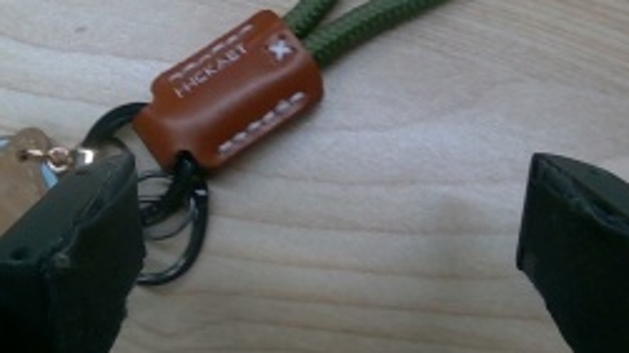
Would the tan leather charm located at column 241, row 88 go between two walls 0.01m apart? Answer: nope
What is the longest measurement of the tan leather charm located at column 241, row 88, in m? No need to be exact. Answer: 0.04m
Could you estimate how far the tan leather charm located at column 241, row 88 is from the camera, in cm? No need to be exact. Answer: 11cm
